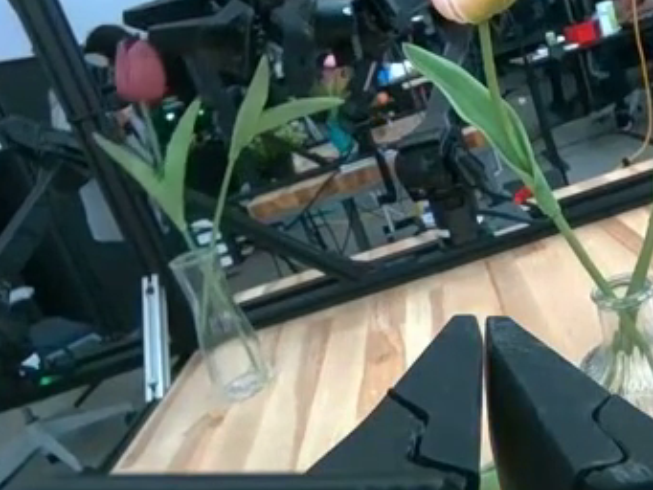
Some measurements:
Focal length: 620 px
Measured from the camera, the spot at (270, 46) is 0.54 meters away.
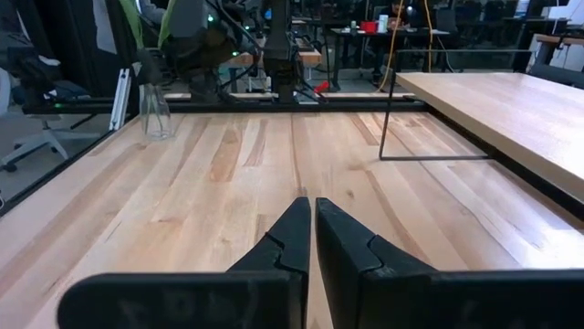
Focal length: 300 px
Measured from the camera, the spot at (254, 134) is 0.60 meters away.
